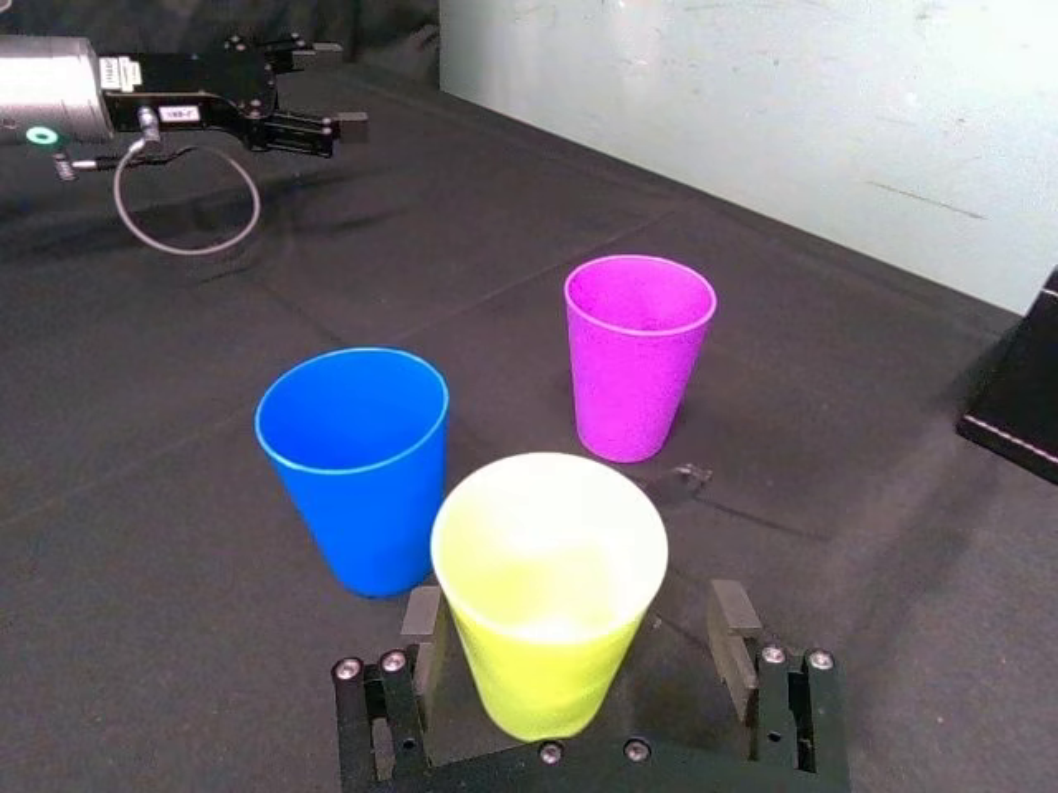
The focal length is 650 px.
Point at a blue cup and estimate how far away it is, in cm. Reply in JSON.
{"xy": [351, 425], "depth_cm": 25.7}
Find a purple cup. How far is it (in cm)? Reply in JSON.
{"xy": [640, 313], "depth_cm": 31.7}
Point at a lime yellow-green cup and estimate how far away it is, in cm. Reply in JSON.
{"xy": [549, 546], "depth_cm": 21.1}
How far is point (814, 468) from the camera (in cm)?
31.2
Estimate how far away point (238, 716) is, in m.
0.219
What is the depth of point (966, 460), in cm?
31.9
